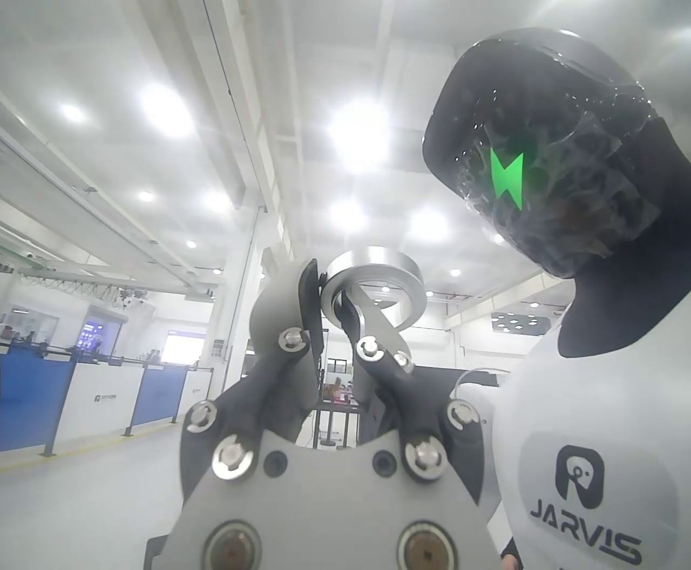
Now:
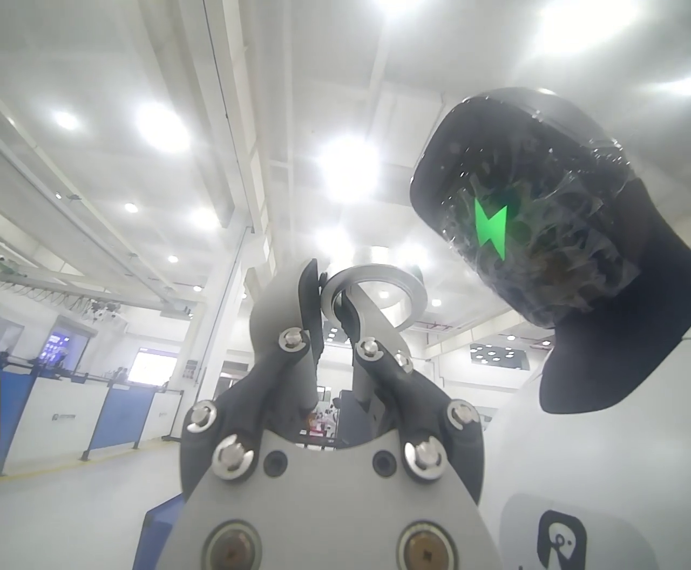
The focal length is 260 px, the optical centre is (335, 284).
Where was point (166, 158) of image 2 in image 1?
[174, 143]
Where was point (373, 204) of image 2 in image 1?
[386, 173]
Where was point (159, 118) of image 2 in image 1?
[163, 102]
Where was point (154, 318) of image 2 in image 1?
[180, 302]
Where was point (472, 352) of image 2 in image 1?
[493, 321]
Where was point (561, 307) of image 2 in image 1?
[580, 254]
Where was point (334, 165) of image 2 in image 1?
[343, 135]
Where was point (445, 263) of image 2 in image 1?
[462, 232]
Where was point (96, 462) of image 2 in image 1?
[138, 437]
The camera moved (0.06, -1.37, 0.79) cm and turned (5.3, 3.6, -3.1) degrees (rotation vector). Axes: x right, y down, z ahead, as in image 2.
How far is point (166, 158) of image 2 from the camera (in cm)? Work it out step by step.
Match in image 1: (174, 143)
Lens distortion: too large to triangulate
Estimated depth ≈ 452.9 cm
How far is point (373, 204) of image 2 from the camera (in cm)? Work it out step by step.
Match in image 1: (386, 173)
Lens distortion: small
With the camera's turn undone = (386, 173) rotated by (-5.3, -3.6, 3.1) degrees = (373, 204)
Shift in x = 373 − 373 = 0 px, too small to triangulate
Estimated depth ≈ 603.6 cm
